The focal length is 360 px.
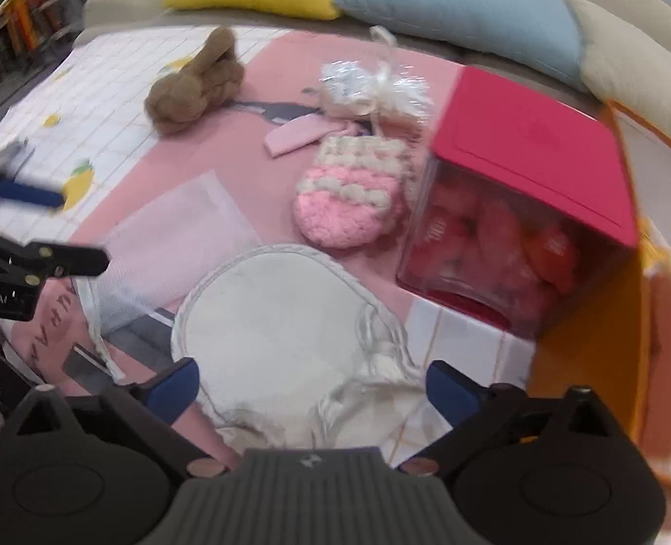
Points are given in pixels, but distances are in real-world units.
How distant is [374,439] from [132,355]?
0.551 feet

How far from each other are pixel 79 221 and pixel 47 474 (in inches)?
12.47

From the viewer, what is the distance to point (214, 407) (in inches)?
7.71

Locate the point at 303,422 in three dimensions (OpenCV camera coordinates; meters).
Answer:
(-0.017, 0.086, 0.196)

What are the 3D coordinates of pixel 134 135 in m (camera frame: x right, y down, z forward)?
(-0.228, -0.159, 0.349)

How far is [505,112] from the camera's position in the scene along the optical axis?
7.01 inches

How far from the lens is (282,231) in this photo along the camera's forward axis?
27.6 centimetres

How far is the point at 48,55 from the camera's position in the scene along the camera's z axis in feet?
5.054

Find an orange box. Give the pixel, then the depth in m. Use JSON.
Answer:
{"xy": [611, 343], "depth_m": 0.131}

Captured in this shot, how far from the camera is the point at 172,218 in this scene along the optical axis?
0.282 metres

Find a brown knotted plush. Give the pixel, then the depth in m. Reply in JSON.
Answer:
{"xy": [195, 86], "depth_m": 0.294}

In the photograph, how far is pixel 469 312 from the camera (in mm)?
240

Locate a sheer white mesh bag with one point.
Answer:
(173, 240)

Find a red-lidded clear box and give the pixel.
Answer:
[528, 202]

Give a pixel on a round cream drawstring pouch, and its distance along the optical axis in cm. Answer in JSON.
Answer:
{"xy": [270, 332], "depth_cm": 22.3}

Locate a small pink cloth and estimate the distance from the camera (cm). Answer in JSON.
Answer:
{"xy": [295, 136], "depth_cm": 32.5}

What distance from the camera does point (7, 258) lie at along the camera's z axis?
0.355ft

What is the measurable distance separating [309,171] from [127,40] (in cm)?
60.7

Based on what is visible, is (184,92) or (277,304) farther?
(184,92)

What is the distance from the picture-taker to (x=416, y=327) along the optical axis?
9.35 inches

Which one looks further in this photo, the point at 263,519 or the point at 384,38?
the point at 384,38

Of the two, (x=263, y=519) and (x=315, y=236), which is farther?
(x=315, y=236)

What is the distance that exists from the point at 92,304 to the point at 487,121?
0.959 ft
